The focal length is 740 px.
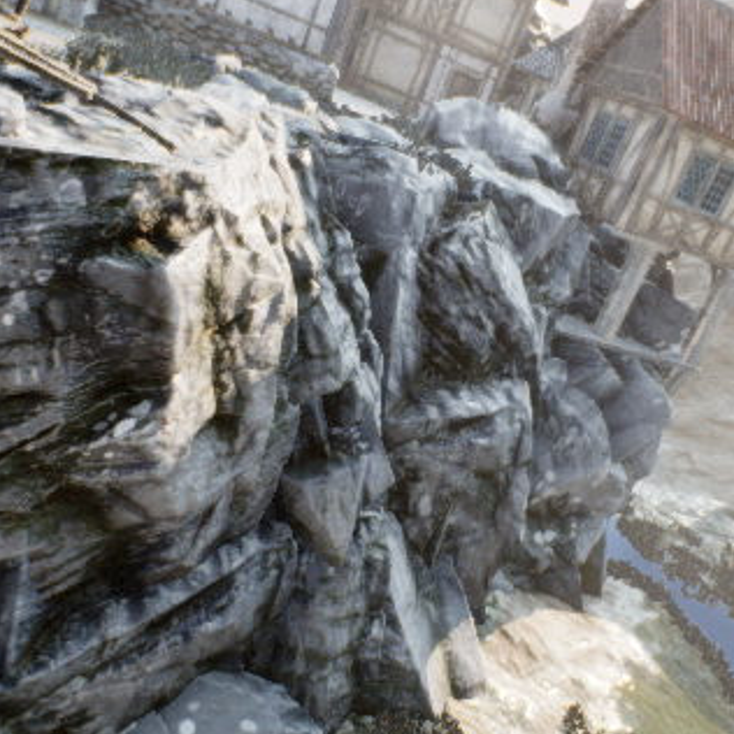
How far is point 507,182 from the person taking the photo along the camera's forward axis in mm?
15349

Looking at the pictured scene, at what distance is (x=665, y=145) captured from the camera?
677 inches

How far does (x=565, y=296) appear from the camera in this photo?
59.6 feet

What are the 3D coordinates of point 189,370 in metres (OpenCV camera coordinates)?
(-1.55, 0.00, 6.82)

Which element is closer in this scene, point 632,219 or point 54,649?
point 54,649

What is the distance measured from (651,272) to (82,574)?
2019 centimetres

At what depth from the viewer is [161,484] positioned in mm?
7152

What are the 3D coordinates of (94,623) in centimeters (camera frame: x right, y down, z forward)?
(-257, 243, 759)

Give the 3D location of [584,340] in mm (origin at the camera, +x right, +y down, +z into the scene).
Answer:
(5882, -770, 19483)

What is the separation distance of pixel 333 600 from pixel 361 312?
3.89 meters

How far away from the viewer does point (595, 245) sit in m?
23.3

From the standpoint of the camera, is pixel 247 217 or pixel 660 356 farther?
pixel 660 356

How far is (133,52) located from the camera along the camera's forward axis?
10860 millimetres

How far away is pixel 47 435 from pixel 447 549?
8.83m

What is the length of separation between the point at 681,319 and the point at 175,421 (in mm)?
18416

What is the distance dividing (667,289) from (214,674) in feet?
64.7

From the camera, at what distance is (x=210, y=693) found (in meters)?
9.26

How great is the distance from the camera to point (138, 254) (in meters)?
5.85

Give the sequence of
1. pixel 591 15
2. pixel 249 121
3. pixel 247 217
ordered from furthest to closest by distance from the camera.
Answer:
pixel 591 15 > pixel 249 121 > pixel 247 217

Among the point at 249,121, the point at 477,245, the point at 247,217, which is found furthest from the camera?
the point at 477,245

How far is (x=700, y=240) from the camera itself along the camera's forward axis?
1876 cm

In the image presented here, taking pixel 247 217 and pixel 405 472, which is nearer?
pixel 247 217

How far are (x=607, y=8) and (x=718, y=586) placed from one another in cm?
1833
